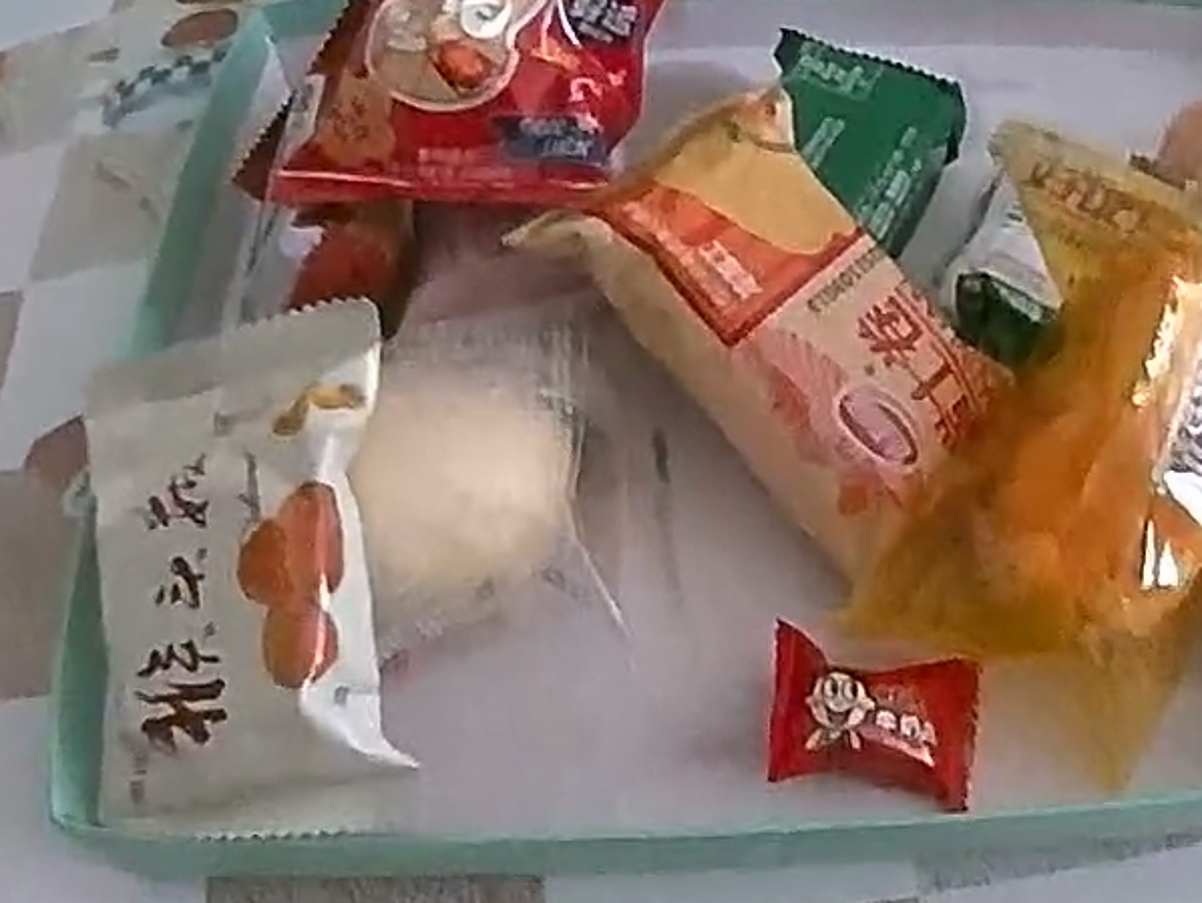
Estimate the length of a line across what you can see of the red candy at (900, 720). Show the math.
Real span ≈ 3.8 cm
Edges: (772, 700), (975, 733)
Apparent span = √((975 − 772)² + (733 − 700)²) = 206 px
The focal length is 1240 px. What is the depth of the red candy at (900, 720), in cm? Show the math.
Depth = focal length × real span / apparent span = 1240 × 3.8 / 206 = 22.9 cm
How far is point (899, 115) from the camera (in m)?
0.27
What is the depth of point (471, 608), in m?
0.22
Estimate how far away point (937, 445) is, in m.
0.22
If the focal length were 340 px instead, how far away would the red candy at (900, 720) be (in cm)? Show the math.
Depth = focal length × real span / apparent span = 340 × 3.8 / 206 = 6.3 cm
